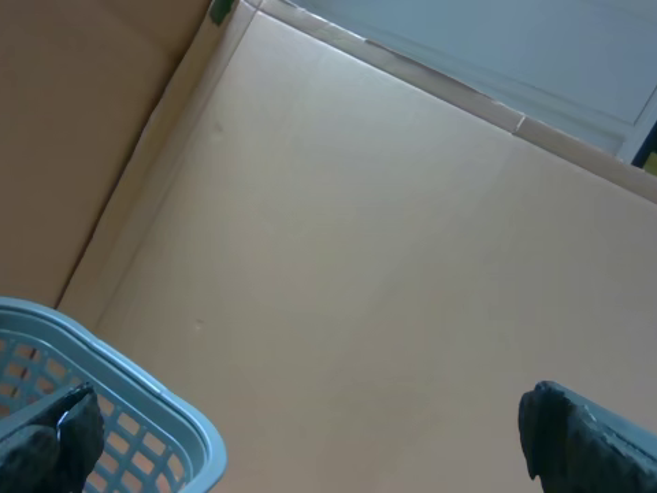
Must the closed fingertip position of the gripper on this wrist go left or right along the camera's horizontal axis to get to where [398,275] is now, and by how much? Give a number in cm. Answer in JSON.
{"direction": "right", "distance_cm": 11.3}

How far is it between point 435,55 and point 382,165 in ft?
6.904

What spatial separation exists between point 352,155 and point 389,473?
1.648 feet

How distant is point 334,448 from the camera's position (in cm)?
70.6

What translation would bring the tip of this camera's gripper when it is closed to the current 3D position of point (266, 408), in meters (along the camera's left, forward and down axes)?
(0.101, 0.641, 0.237)

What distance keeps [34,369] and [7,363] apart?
0.027 m

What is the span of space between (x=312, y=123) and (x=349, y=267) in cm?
24.7

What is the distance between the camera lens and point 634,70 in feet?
7.549

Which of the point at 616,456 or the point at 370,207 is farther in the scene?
the point at 370,207

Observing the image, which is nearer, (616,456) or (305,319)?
(616,456)

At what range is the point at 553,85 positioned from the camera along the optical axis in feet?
7.798

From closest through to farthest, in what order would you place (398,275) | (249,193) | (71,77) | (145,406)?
(145,406) < (71,77) < (398,275) < (249,193)

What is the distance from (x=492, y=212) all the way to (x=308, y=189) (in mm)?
289

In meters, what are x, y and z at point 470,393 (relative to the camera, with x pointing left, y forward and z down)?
(-0.210, 0.663, 0.219)

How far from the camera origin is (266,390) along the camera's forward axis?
738 mm

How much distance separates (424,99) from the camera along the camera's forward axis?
70.2 cm

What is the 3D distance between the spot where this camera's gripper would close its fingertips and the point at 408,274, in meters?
0.612

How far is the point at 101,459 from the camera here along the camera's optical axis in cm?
45.8

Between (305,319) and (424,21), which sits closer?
(305,319)

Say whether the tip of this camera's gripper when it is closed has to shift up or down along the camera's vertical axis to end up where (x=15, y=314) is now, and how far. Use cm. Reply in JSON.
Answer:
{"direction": "down", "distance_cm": 3.9}

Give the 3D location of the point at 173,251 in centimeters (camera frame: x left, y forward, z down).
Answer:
(28.0, 79.2, 0.9)

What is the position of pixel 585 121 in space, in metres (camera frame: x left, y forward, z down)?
(-1.343, 2.345, -0.656)

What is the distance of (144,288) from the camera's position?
803 millimetres

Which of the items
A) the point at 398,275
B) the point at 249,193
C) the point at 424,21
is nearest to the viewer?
the point at 398,275

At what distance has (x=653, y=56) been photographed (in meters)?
2.284

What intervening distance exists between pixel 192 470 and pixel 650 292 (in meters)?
0.626

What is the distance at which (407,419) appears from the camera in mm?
682
